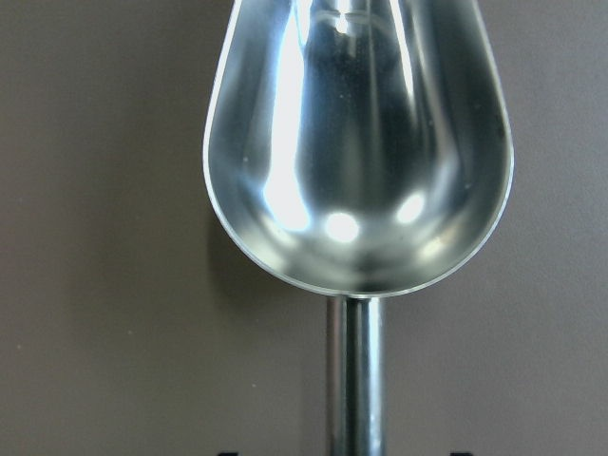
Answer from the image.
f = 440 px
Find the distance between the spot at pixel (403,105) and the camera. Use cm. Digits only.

15.6

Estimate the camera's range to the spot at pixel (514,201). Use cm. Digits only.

17.8

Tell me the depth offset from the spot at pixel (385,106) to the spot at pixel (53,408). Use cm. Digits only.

2.6

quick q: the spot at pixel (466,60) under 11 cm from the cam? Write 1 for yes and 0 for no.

0

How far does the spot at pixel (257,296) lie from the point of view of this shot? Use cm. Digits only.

18.0

